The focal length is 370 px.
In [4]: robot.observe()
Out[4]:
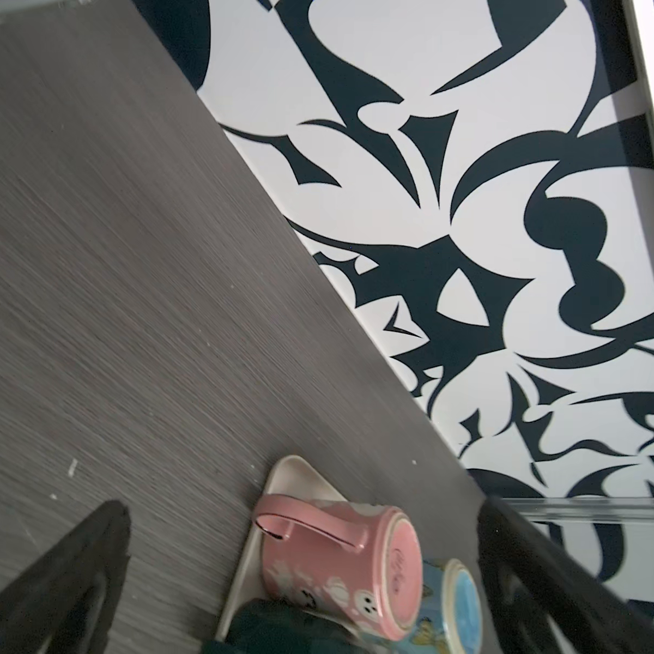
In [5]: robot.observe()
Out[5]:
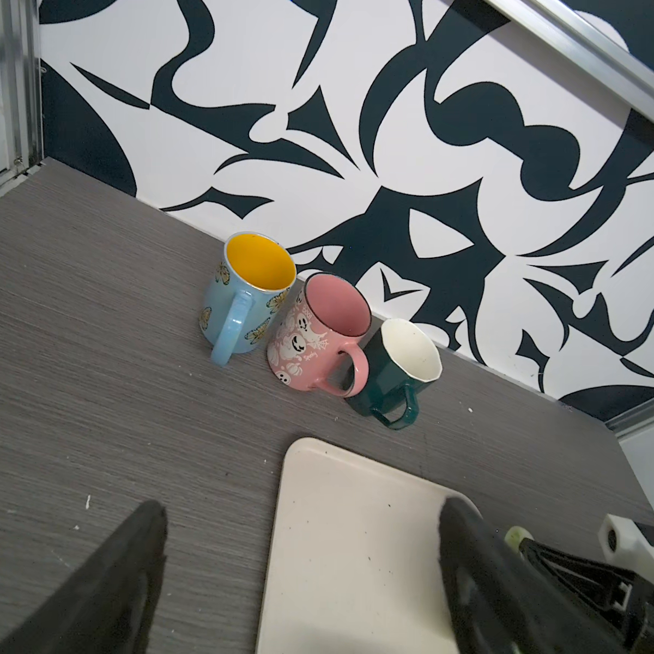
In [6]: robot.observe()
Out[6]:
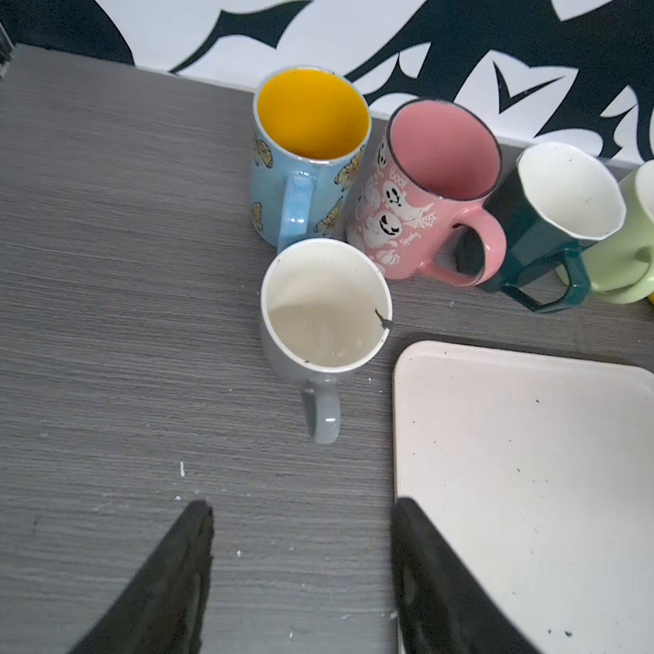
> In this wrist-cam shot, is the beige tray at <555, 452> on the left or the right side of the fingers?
right
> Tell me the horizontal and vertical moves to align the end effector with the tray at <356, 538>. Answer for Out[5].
right: 2.5 inches, then down: 10.9 inches
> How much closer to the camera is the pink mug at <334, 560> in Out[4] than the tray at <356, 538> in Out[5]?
3.4 inches
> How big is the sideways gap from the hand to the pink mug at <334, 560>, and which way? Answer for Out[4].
right: 1.2 inches
